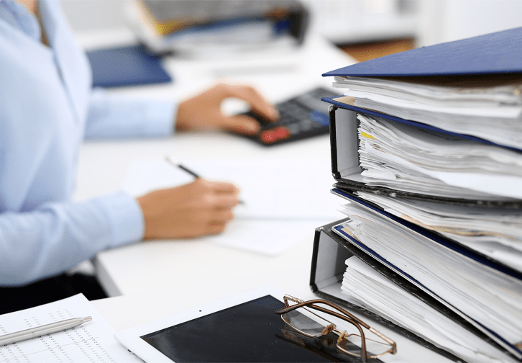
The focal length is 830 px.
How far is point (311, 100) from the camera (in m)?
1.45
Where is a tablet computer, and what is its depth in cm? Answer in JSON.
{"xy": [229, 334], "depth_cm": 84.3}
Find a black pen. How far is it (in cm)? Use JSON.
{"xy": [188, 171], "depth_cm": 110.8}
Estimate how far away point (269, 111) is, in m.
1.40
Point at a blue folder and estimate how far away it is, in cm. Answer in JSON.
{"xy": [126, 67], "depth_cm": 169.7}
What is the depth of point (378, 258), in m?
0.85
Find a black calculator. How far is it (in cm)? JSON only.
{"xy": [296, 119], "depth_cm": 139.4}
